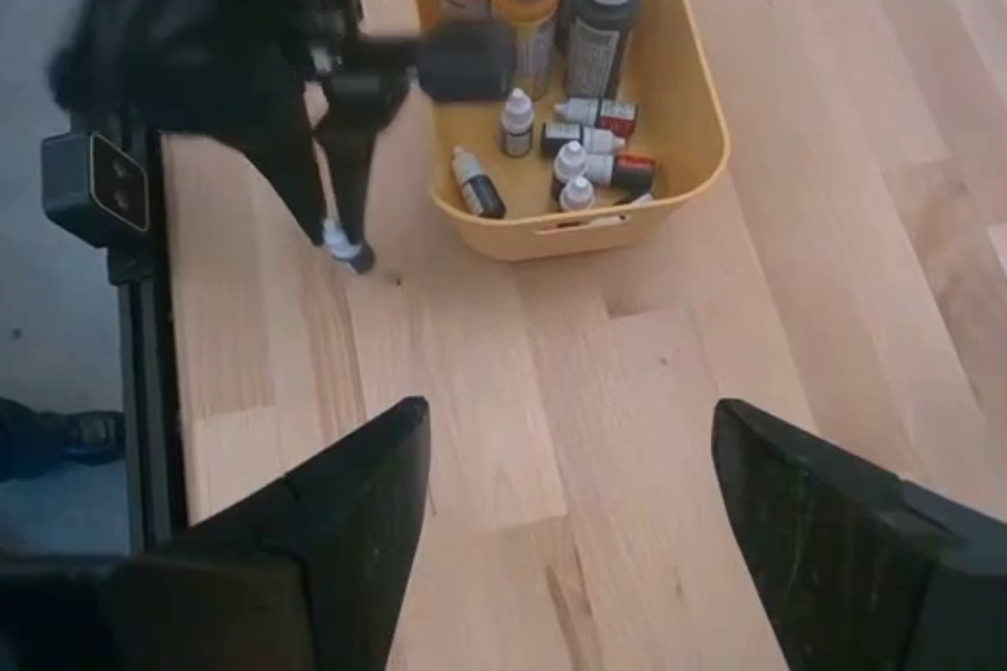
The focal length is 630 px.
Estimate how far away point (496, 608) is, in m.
0.310
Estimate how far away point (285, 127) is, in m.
0.261
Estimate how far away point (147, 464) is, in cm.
32.6
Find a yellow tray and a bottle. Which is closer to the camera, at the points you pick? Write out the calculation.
Yellow tray: at (665, 83), depth ≈ 34.4 cm
Bottle: at (606, 10), depth ≈ 30.7 cm
Depths: 30.7 < 34.4
Closer: bottle
